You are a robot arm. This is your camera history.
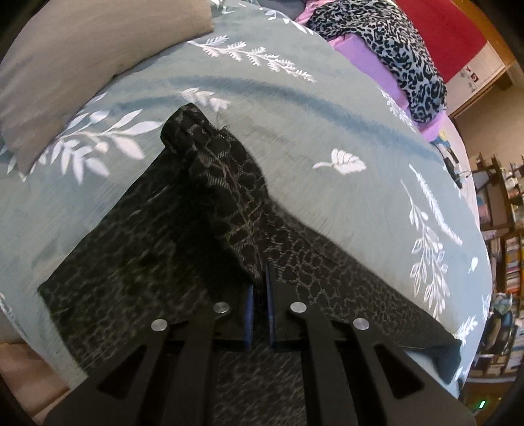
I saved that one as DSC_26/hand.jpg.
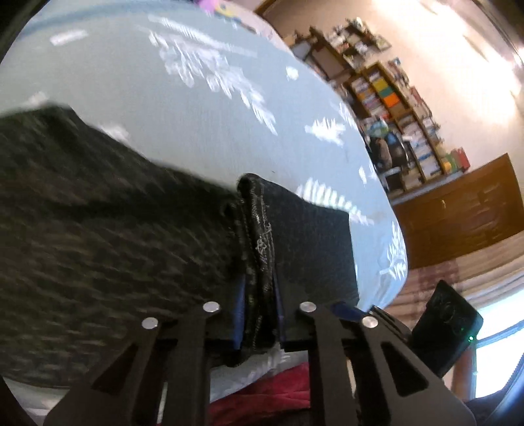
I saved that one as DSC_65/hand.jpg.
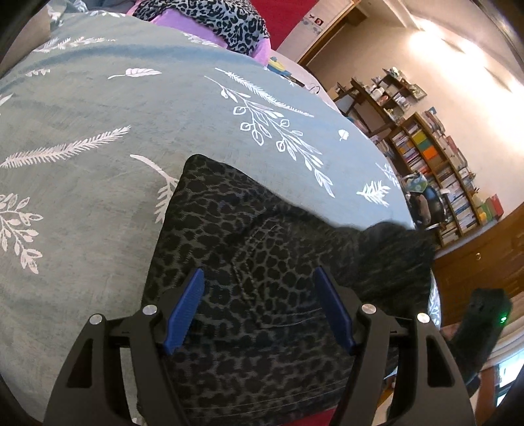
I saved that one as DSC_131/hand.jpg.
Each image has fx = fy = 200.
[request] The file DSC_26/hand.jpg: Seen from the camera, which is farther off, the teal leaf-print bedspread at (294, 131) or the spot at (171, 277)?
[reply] the teal leaf-print bedspread at (294, 131)
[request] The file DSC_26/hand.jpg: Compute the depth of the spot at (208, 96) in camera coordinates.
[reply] 22.4 centimeters
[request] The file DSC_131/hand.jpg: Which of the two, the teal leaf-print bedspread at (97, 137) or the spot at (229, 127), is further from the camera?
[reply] the spot at (229, 127)
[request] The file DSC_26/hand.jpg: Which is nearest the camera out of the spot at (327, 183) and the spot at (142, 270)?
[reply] the spot at (142, 270)
